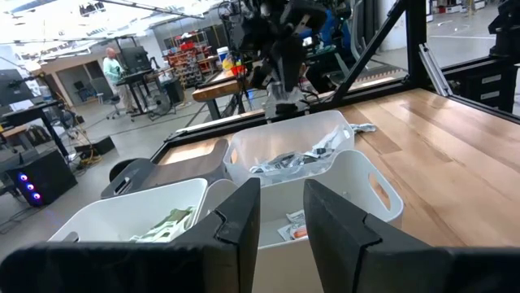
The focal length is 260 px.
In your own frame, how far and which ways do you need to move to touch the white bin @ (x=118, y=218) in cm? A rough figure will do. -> Left: 23 cm, down: 18 cm, forward: 24 cm
